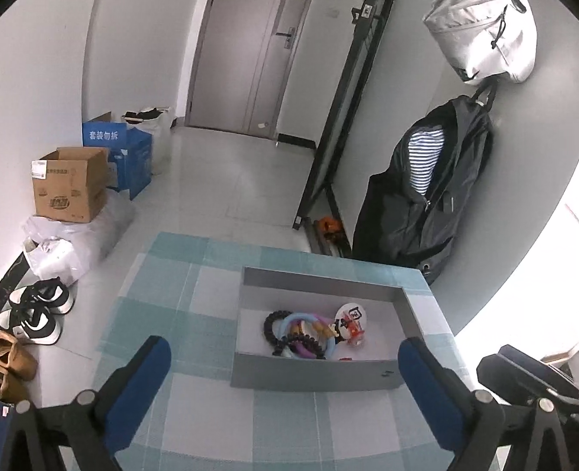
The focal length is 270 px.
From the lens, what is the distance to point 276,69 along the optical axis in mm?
1965

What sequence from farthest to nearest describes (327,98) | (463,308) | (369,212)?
(327,98) > (369,212) > (463,308)

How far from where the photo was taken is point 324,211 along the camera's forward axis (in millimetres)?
1402

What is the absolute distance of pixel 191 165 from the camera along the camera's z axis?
1526 millimetres

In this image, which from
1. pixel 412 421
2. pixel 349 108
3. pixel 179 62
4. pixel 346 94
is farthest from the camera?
pixel 179 62

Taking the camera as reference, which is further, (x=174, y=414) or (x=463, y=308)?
(x=463, y=308)

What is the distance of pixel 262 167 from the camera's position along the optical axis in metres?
1.746

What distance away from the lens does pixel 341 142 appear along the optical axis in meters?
1.430

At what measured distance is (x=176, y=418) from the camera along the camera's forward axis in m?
0.163

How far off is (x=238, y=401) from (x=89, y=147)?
99.7 cm

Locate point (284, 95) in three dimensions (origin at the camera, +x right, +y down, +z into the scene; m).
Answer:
(-0.037, -1.223, 2.097)

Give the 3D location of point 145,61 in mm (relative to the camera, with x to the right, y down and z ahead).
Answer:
(-865, -1106, 1208)

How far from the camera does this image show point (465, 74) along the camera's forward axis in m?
0.387

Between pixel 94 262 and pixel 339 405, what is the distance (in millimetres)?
854

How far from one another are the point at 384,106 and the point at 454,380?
3.787ft

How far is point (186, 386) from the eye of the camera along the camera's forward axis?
190 mm

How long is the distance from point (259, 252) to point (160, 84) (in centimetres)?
187.4

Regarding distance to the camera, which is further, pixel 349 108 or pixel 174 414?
pixel 349 108

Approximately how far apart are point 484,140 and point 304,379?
499 mm

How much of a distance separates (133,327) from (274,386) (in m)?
0.148

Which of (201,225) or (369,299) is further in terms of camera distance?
(201,225)

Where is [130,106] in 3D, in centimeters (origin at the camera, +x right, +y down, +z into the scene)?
(-93.2, -80.3, 125.9)

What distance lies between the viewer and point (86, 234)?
0.684 metres
